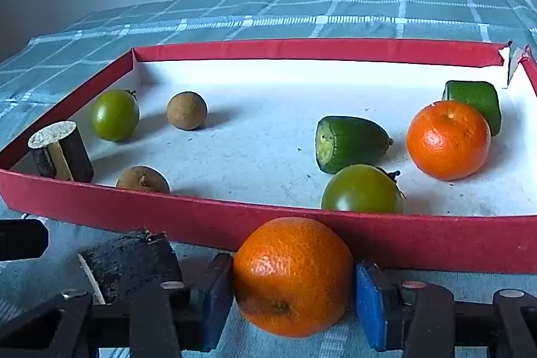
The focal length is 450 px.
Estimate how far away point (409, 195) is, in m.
0.219
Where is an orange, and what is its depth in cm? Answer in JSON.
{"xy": [291, 267], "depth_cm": 13.7}
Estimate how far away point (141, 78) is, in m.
0.374
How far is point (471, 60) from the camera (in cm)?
30.2
